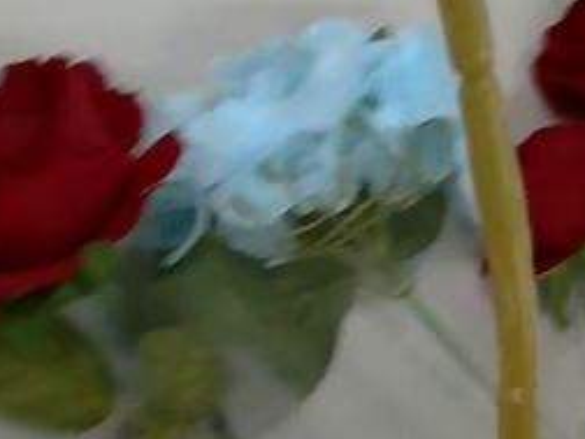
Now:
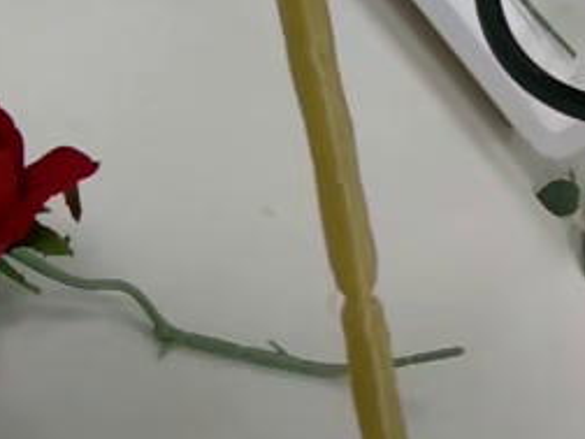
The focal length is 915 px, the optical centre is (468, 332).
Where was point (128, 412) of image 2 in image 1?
out of view
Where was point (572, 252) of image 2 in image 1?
out of view
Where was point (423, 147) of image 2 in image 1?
out of view
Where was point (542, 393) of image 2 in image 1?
out of view
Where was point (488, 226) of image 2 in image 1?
out of view
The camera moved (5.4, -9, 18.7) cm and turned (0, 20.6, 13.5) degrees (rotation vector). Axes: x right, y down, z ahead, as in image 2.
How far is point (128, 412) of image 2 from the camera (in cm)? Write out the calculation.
Match in image 1: out of view, so can't triangulate
Depth by eye ~ 35.7 cm
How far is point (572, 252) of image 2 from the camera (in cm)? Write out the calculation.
Match in image 1: out of view, so can't triangulate
Depth by eye ~ 70.6 cm
